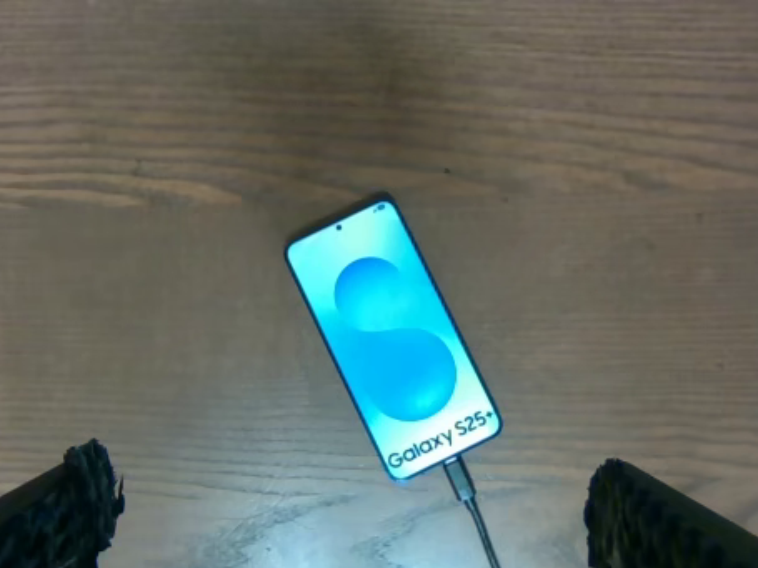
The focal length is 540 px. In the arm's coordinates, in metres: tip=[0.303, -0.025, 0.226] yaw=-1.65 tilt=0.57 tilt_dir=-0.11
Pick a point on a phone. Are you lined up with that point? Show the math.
Phone: at (420, 393)
Going straight down, the gripper lands at: (341, 399)
Gap right in the picture ≈ 0.047 m
Gap up in the picture ≈ 0.004 m
Picture right, in the arm's axes = (cos(yaw), sin(yaw)) = (cos(-1.65), sin(-1.65)) = (-0.079, -0.997)
Picture up, in the arm's axes = (-sin(yaw), cos(yaw)) = (0.997, -0.079)
Move = gap right * picture right + gap up * picture up = 0.047 * (-0.079, -0.997) + 0.004 * (0.997, -0.079) = (0.000, -0.047) m
Goal = tip + move = (0.303, -0.025) + (0.000, -0.047) = (0.303, -0.072) m
Distance to move = sqrt(0.000^2 + (-0.047)^2) = 0.047 m
Lined up (within 0.02 m)? 0.047 >= 0.02, so no
